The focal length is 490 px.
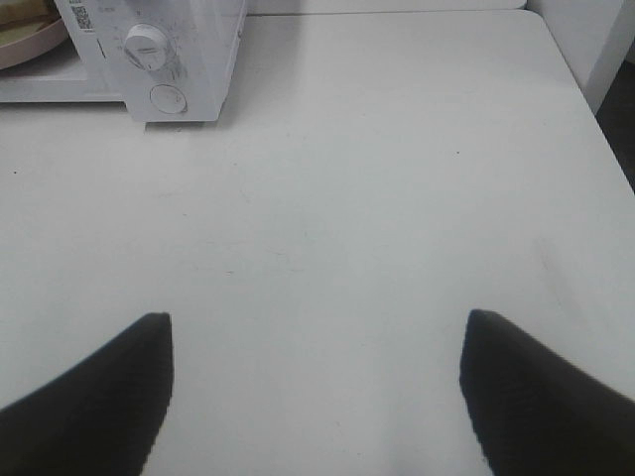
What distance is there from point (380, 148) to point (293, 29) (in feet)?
0.833

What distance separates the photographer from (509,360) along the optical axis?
0.318 feet

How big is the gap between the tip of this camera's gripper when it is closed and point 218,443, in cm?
25.6

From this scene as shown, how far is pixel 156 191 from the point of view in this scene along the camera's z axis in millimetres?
486

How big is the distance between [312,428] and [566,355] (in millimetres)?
192

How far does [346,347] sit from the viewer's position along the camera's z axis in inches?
14.76

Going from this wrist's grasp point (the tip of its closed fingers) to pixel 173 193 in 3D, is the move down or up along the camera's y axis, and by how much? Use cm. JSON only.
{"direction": "up", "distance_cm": 5.6}

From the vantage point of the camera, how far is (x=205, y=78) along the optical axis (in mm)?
483

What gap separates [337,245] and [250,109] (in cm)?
21.4

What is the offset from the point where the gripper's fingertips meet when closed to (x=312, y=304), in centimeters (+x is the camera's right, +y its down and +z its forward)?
(-0.4, 3.8, 27.9)

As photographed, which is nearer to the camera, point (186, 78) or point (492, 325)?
point (492, 325)

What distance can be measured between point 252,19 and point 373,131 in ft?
0.917

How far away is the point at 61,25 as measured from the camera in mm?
542

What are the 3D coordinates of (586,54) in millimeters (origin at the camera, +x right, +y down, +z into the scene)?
(297, -182, 552)

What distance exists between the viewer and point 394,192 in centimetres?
47.3

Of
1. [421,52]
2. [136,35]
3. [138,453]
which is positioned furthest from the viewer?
[421,52]

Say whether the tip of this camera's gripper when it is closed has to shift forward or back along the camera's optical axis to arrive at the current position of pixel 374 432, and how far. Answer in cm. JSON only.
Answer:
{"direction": "forward", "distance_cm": 21.6}

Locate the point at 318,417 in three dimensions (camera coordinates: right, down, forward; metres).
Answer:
(0.001, 0.137, 0.343)

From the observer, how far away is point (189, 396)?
35.8 cm

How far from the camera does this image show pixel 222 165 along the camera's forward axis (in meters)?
0.506

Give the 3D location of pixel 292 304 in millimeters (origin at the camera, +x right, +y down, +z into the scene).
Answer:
(-20, 70, 400)

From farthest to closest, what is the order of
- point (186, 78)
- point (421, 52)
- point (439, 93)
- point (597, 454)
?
point (421, 52) > point (439, 93) > point (186, 78) > point (597, 454)

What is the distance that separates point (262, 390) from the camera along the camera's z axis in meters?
0.358

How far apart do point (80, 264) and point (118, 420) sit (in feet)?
1.265

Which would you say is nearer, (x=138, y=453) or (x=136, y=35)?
(x=138, y=453)

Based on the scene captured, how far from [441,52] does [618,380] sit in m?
0.421

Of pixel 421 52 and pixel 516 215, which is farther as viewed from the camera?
pixel 421 52
